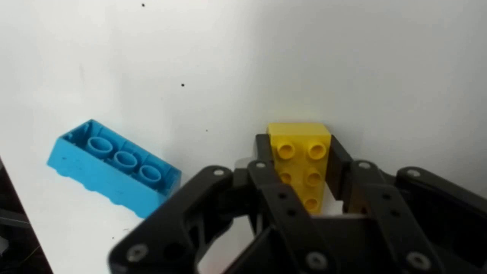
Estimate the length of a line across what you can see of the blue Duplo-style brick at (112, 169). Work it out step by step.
Actual size ≈ 3.6 cm
Edges: (99, 193), (130, 141)
Apparent size = √((130 − 99)² + (193 − 141)²) = 61 px
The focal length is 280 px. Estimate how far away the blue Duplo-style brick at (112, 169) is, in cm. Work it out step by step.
Distance = focal length × actual size / apparent size = 280 × 3.6 / 61 = 16.5 cm
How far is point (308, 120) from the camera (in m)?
0.17
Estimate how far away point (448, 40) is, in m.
0.15
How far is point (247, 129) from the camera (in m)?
0.17
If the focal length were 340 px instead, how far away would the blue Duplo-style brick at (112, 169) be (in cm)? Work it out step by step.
Distance = focal length × actual size / apparent size = 340 × 3.6 / 61 = 20.1 cm
